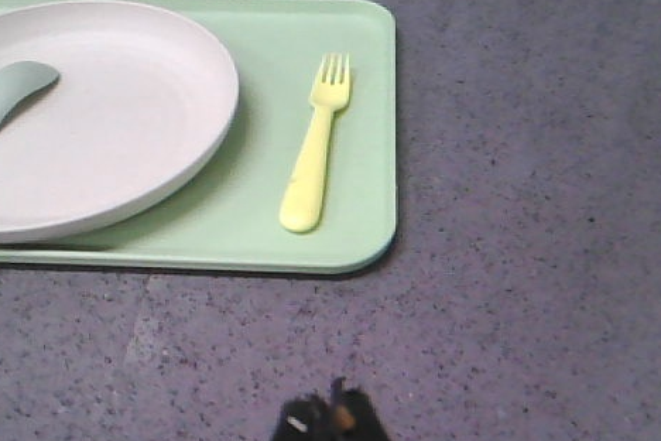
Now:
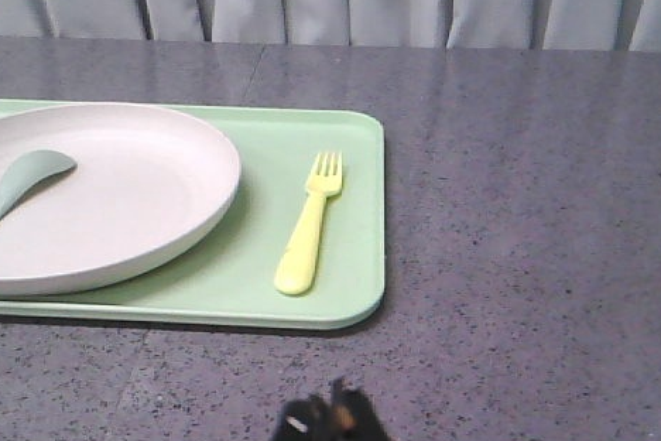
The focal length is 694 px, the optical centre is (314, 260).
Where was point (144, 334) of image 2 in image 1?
[145, 280]
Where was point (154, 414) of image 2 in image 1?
[161, 371]
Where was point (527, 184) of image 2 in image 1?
[551, 86]
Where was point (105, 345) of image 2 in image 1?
[105, 293]
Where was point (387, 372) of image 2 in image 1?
[399, 319]
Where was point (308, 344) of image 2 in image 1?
[316, 288]
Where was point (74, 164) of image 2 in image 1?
[57, 77]
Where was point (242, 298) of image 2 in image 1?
[245, 236]
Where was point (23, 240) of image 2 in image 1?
[10, 171]
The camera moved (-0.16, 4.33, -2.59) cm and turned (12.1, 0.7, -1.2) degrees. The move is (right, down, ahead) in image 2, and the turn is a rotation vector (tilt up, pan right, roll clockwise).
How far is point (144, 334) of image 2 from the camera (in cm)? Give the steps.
Same point in image 1: (145, 280)
Lens distortion: small
Corrected for the turn = (145, 280) rotated by (-12.1, -0.7, 1.2) degrees = (129, 426)
Disparity in y = 426 - 334 = 92 px
Pixels from centre = 426 - 260 = 166 px
Depth = (focal length · move down - pixels from centre · move ahead) / disparity = (694 · 4.33 - 166 · (-2.59)) / 92 = (3005.02 - (-429.94)) / 92 = 3434.96 / 92 = 37.3 cm
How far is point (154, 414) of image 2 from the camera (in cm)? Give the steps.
Same point in image 1: (161, 371)
Lens distortion: small
Corrected for the turn = (161, 371) rotated by (-12.1, -0.7, 1.2) degrees = (139, 526)
Disparity in y = 526 - 414 = 112 px
Pixels from centre = 526 - 260 = 266 px
Depth = (focal length · move down - pixels from centre · move ahead) / disparity = (694 · 4.33 - 266 · (-2.59)) / 112 = (3005.02 - (-688.94)) / 112 = 3693.96 / 112 = 33.0 cm
